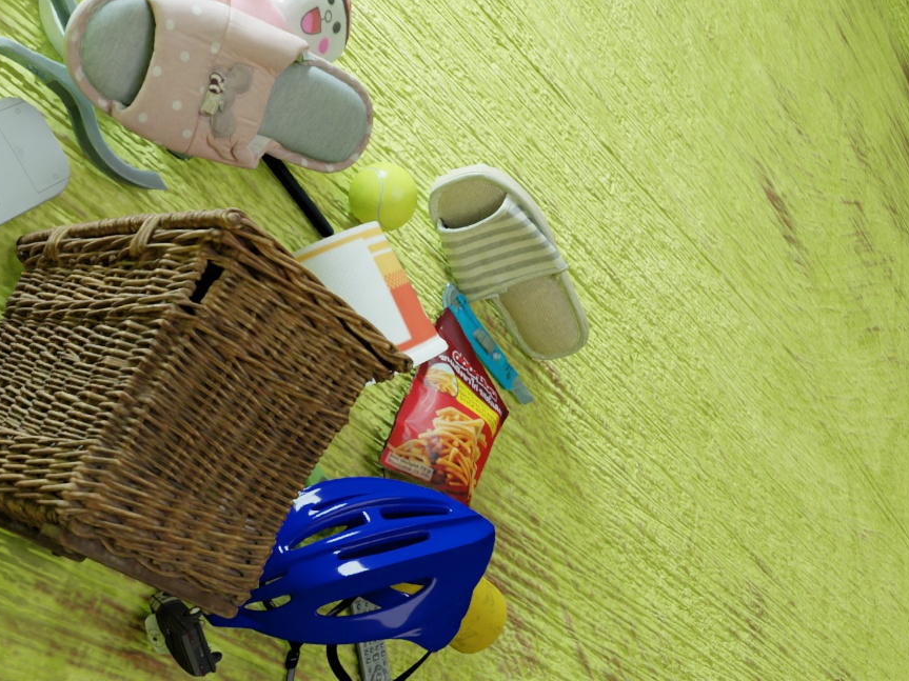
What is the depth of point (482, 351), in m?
1.031
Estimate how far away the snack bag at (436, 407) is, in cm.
95.3
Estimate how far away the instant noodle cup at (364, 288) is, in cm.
81.9
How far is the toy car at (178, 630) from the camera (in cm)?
66.0
